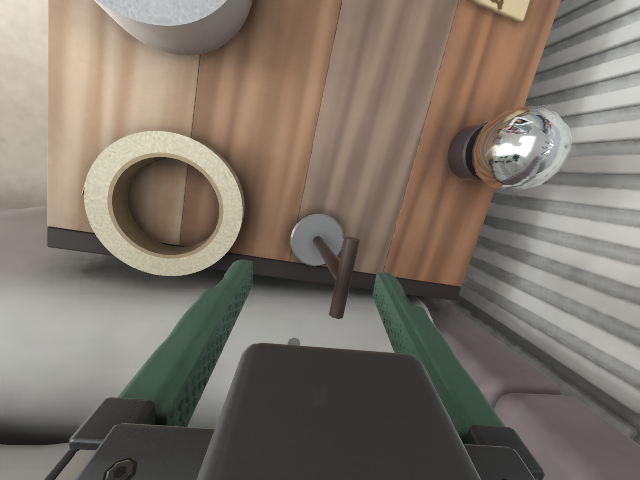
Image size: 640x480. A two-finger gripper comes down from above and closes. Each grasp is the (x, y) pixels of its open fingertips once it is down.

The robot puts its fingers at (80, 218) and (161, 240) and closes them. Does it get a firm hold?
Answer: No

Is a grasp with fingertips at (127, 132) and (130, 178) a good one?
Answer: No

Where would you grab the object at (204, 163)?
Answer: [[129, 123], [159, 176]]

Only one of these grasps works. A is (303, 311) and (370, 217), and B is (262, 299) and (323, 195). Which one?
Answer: A

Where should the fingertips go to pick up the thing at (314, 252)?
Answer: [[289, 285], [377, 242]]

